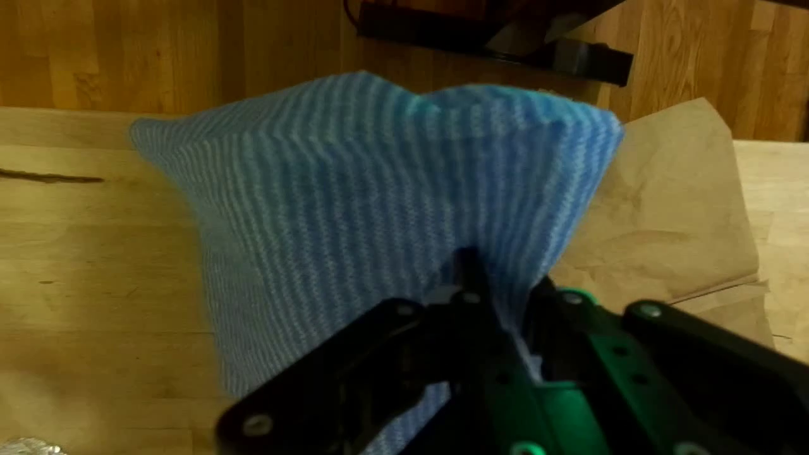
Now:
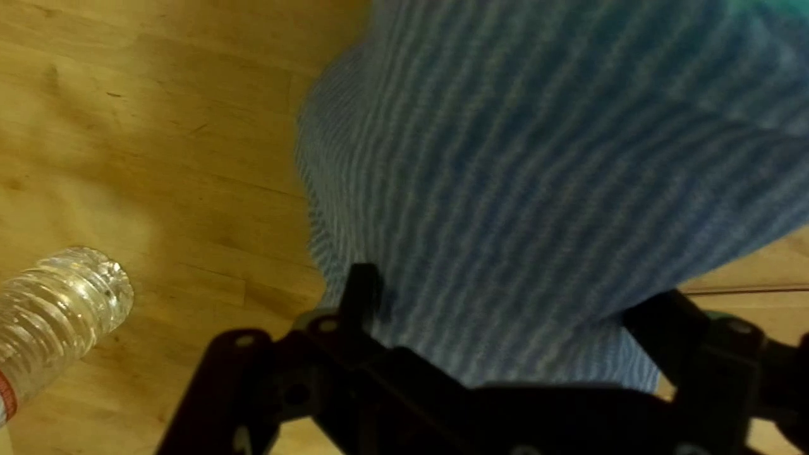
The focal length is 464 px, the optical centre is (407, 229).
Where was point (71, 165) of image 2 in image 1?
[6, 357]
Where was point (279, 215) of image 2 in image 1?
[214, 355]
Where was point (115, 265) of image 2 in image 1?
[55, 448]
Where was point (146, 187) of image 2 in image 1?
[83, 360]
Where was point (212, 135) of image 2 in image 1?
[142, 297]
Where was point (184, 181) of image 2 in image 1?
[120, 344]
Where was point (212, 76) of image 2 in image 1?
[136, 246]
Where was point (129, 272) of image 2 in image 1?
[70, 452]
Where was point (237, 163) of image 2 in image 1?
[169, 316]
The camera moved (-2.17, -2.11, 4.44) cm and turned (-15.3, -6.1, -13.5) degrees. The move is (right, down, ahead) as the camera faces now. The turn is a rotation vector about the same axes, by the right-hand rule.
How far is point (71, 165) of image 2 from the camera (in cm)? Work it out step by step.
Match in image 1: (6, 357)
Lens distortion: small
Without the rotation = (6, 357) rotated by (15.3, 6.1, 13.5) degrees = (86, 144)
Parallax in y = 144 − 165 = -21 px
Pixels from centre = 144 − 229 = -85 px
Depth = (focal length × move down − pixels from centre × move ahead) ÷ parallax = (464 × (-2.11) − (-85) × 4.44) ÷ (-21) = (-979.04 − (-377.4)) ÷ (-21) = -601.64 ÷ (-21) = 28.6 cm
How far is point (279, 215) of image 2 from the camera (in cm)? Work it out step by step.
Match in image 1: (214, 355)
Lens distortion: small
Without the rotation = (214, 355) rotated by (15.3, 6.1, 13.5) degrees = (265, 187)
Parallax in y = 187 − 215 = -28 px
Pixels from centre = 187 − 229 = -42 px
Depth = (focal length × move down − pixels from centre × move ahead) ÷ parallax = (464 × (-2.11) − (-42) × 4.44) ÷ (-28) = (-979.04 − (-186.48)) ÷ (-28) = -792.56 ÷ (-28) = 28.3 cm
